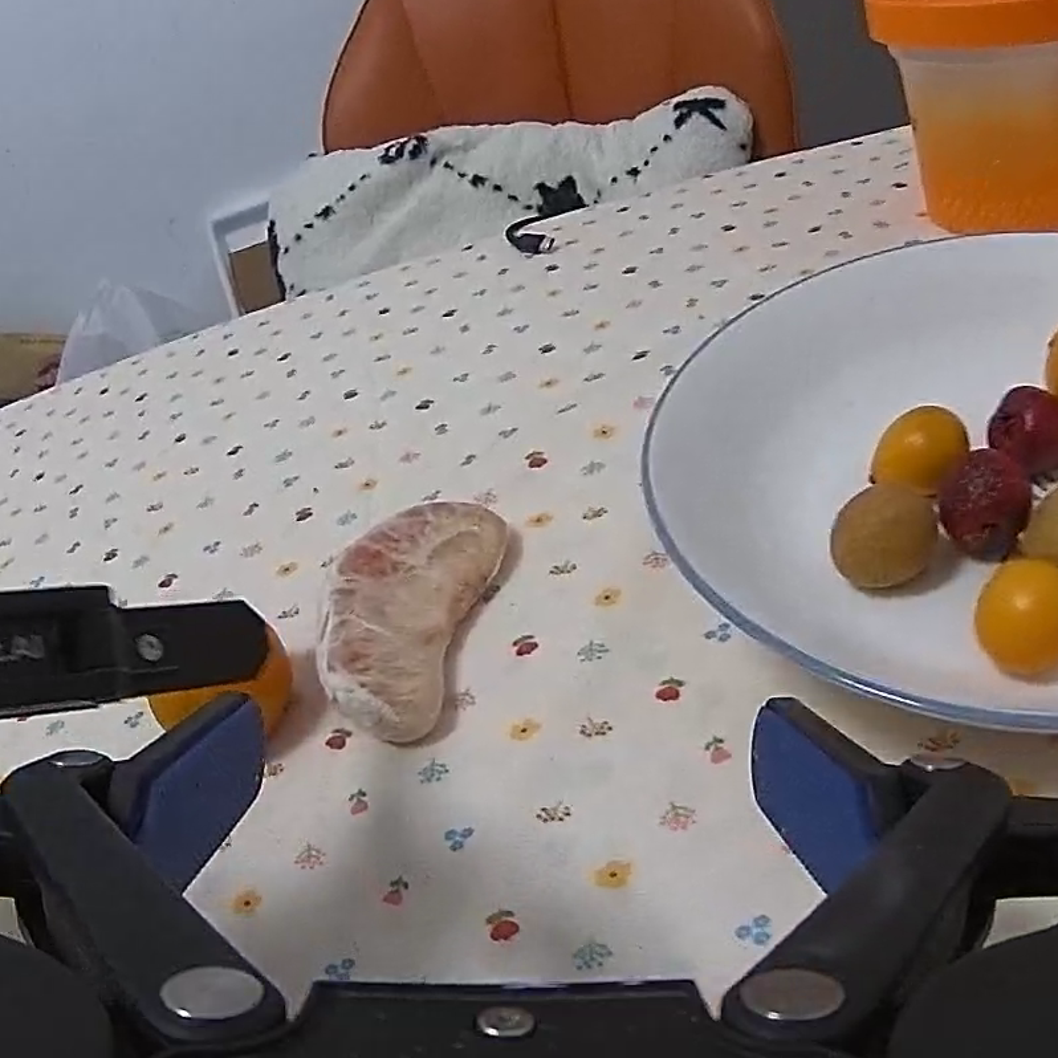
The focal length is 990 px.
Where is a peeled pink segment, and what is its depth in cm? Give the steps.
Pixel: (422, 568)
Opposite edges: (330, 580), (453, 632)
Apparent size = sqrt((453 - 330)^2 + (632 - 580)^2) = 134 px
Actual size ≈ 3.9 cm
Distance = focal length * actual size / apparent size = 990 * 3.9 / 134 = 28.8 cm
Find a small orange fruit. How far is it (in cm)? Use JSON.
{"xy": [1025, 622], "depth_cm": 19.0}
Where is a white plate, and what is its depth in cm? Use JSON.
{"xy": [760, 436], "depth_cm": 28.4}
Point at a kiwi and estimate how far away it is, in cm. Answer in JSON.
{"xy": [886, 532], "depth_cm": 22.4}
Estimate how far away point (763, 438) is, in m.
0.284
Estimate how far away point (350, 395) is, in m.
0.435
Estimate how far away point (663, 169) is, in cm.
81.2
